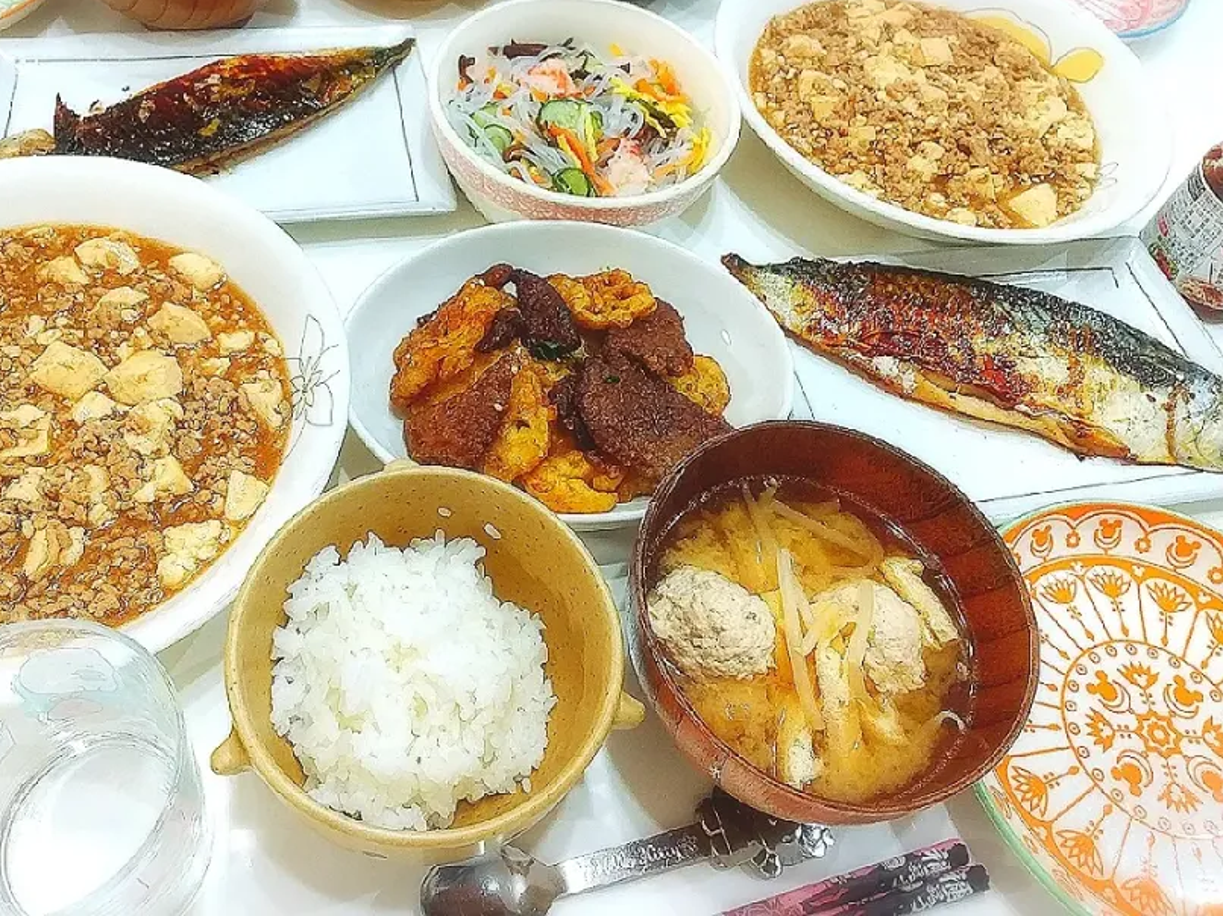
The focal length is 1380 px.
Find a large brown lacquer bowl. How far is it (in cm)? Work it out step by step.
Position in the image: (918, 520)
Endpoints: (688, 460), (1009, 745)
Size in pixels = √((1009 - 688)² + (745 - 460)²) = 429 px
True size ≈ 12.0 cm
Depth = focal length × true size / size in pixels = 1380 × 12.0 / 429 = 38.6 cm
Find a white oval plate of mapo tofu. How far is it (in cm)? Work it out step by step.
Position in the image: (952, 116)
Endpoints: (719, 11), (1166, 170)
Size in pixels = √((1166 - 719)² + (170 - 11)²) = 474 px
True size ≈ 20.8 cm
Depth = focal length × true size / size in pixels = 1380 × 20.8 / 474 = 60.6 cm
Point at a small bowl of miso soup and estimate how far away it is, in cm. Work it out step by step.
Position in the image: (830, 624)
Endpoints: (666, 481), (991, 769)
Size in pixels = √((991 - 666)² + (769 - 481)²) = 434 px
True size ≈ 12.2 cm
Depth = focal length × true size / size in pixels = 1380 × 12.2 / 434 = 38.8 cm
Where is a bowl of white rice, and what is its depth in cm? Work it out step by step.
Position in the image: (424, 665)
Endpoints: (214, 752), (612, 601)
Size in pixels = √((612 - 214)² + (752 - 601)²) = 426 px
True size ≈ 11.5 cm
Depth = focal length × true size / size in pixels = 1380 × 11.5 / 426 = 37.3 cm
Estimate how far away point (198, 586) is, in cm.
39.5
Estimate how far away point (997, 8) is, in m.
0.644
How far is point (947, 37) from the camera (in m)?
0.629
